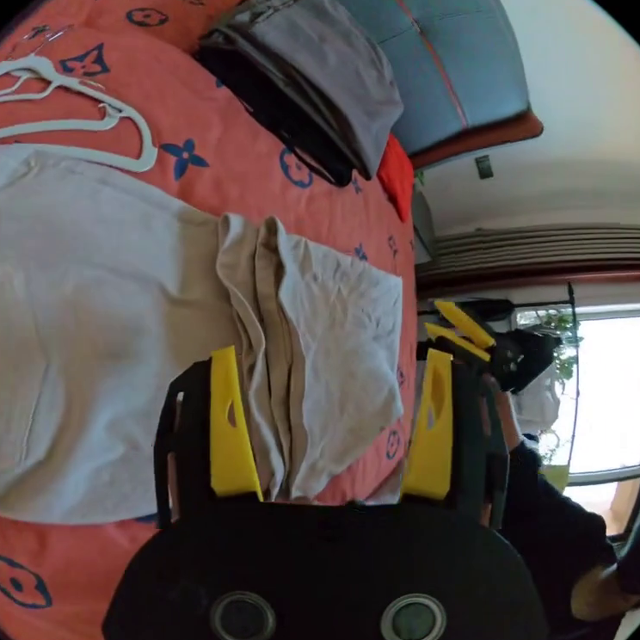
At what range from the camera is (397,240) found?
1.916 feet

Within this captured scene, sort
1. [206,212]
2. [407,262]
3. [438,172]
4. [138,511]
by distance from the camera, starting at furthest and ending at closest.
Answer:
[438,172] → [407,262] → [206,212] → [138,511]

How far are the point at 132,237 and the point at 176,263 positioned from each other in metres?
0.04

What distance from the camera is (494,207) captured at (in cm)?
113.5

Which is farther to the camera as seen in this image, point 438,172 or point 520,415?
point 438,172

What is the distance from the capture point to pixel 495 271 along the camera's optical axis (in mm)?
1204

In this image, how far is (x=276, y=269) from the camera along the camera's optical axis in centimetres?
20.4

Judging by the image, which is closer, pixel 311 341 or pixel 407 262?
pixel 311 341

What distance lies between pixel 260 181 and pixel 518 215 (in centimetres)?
162.8

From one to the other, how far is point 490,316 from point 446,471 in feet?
4.18

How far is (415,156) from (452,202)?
60.3cm

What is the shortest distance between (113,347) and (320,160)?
361 millimetres

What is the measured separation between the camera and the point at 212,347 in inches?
7.07

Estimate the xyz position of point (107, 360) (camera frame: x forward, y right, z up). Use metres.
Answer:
(0.111, -0.128, -0.021)

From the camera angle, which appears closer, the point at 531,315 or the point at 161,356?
the point at 161,356

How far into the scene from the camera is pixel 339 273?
26.9cm

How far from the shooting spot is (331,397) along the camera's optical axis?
244mm

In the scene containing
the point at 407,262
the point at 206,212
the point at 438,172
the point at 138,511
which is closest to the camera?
the point at 138,511

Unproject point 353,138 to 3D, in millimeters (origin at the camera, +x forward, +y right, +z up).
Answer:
(293, 47, 260)

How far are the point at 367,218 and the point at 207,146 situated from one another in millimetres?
338

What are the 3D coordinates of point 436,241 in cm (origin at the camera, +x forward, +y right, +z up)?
(144.7, 75.8, 52.8)

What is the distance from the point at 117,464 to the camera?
4.04 inches

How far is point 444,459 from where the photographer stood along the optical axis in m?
0.06
